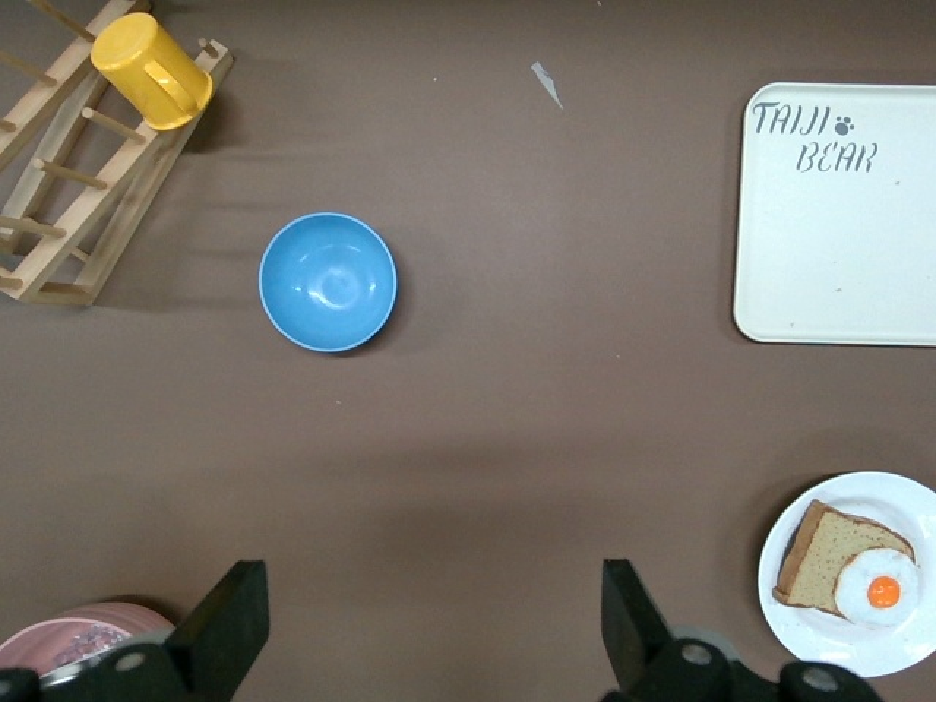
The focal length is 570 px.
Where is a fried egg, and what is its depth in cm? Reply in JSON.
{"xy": [879, 585], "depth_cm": 57.4}
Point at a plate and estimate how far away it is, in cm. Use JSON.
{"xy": [837, 204], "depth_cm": 58.7}
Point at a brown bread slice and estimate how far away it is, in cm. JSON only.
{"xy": [829, 537], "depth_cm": 57.6}
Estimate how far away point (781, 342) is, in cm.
59.8
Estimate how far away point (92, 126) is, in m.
0.59
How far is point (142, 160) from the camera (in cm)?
54.9
